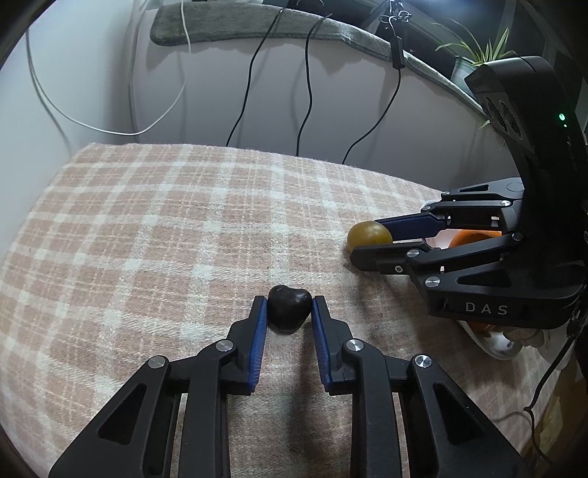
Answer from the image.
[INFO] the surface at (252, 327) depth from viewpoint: 0.09 metres.
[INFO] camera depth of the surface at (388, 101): 0.34 metres.
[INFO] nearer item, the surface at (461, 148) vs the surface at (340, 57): The surface at (340, 57).
